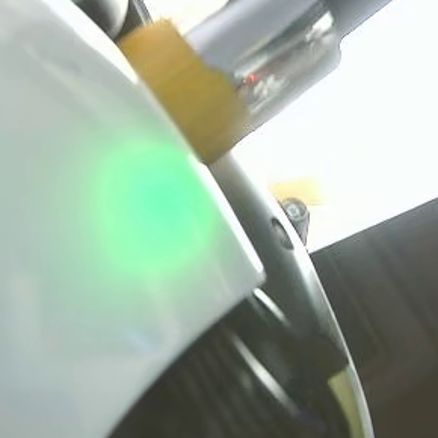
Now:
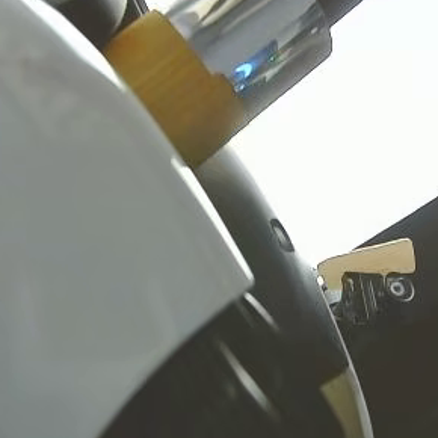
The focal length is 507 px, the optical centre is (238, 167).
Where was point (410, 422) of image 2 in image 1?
out of view
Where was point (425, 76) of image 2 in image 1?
[405, 59]
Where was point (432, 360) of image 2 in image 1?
out of view
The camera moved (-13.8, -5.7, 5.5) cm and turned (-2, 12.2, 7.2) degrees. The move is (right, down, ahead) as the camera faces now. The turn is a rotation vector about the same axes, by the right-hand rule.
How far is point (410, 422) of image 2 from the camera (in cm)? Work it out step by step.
Same point in image 1: out of view, so can't triangulate
Depth ≈ 191.2 cm
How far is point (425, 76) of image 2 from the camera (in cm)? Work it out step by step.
Same point in image 1: (405, 59)
Lens distortion: small
With the camera's turn undone = (405, 59) rotated by (2, -12.2, -7.2) degrees = (278, 33)
Disparity in x = 278 − 425 = -147 px
Pixels from centre = 278 − 238 = 40 px
Depth = (focal length × move right − pixels from centre × move ahead) ÷ disparity = (507 × (-13.8) − 40 × 5.5) ÷ (-147) = (-6996.6 − 220) ÷ (-147) = -7216.6 ÷ (-147) = 49.1 cm
